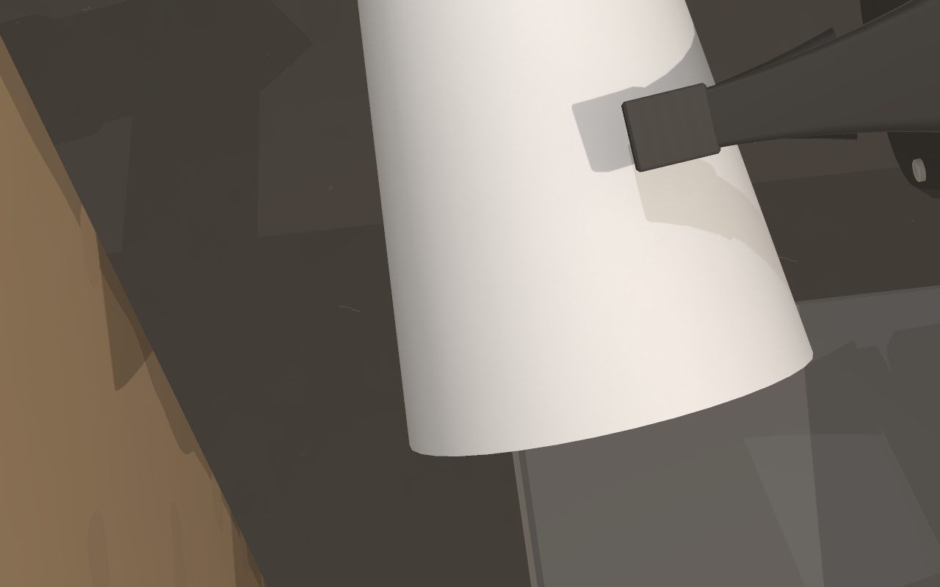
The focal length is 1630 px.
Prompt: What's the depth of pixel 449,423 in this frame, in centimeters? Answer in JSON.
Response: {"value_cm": 31.3}

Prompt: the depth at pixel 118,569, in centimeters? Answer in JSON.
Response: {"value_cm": 43.0}

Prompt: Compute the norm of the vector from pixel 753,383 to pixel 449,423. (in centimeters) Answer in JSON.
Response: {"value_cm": 5.8}

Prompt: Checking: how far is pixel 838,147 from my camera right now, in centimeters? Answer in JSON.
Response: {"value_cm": 135.2}

